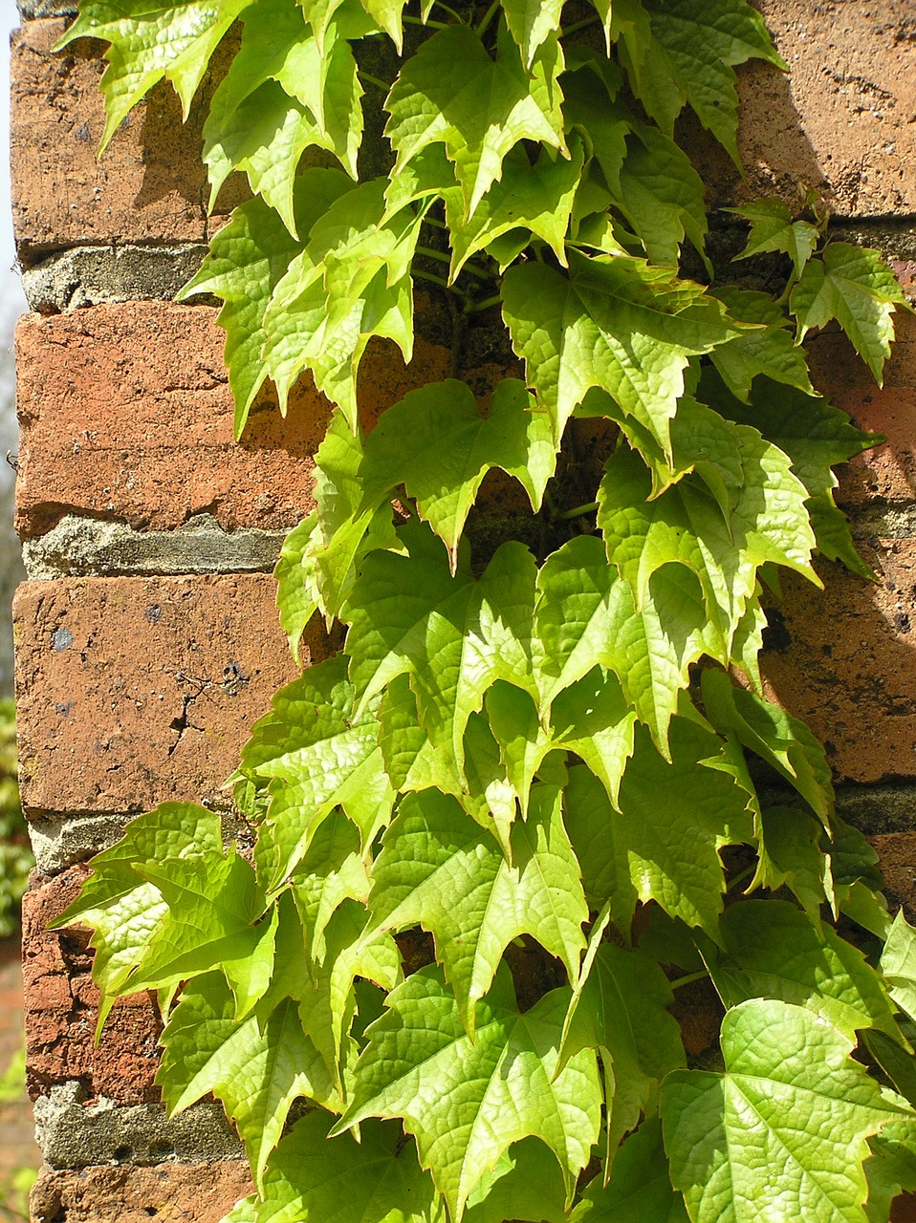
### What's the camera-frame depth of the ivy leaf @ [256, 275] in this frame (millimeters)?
About 377 mm

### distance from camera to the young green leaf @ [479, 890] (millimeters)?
About 350 mm

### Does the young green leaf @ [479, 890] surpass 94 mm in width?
No

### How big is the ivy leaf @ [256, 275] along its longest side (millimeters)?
About 75 mm

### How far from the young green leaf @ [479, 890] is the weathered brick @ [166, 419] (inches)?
About 6.3 in

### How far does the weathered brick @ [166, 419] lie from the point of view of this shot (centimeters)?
About 39.7 cm

